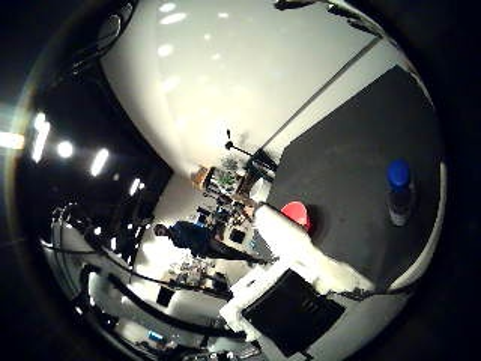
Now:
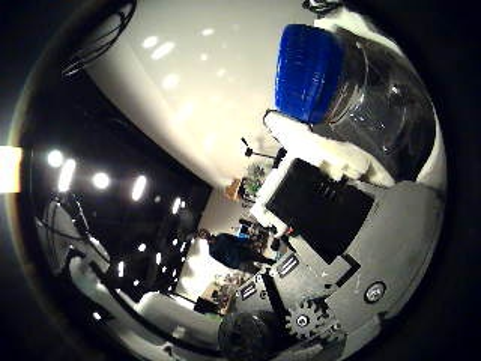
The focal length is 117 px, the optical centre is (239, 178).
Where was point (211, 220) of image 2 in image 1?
[168, 206]
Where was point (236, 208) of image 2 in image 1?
[197, 196]
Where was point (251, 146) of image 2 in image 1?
[233, 139]
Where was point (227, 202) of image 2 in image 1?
[187, 189]
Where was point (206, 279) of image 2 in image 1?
[162, 267]
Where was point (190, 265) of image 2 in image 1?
[144, 253]
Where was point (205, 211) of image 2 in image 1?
[162, 196]
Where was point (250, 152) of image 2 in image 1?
[230, 145]
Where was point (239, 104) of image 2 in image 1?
[238, 98]
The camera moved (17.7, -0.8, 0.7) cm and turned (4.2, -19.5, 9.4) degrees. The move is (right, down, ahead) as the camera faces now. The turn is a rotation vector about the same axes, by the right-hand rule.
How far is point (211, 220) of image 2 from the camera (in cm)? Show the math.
Match in image 1: (168, 206)
Lens distortion: too large to triangulate
Depth ≈ 640.4 cm
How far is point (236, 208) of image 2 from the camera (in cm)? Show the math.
Match in image 1: (197, 196)
Lens distortion: small
Corrected for the turn = (197, 196) rotated by (-4.2, 19.5, -9.4) degrees = (242, 207)
Disparity in x = 242 − 236 = 6 px, too small to triangulate
Depth ≈ 640.8 cm
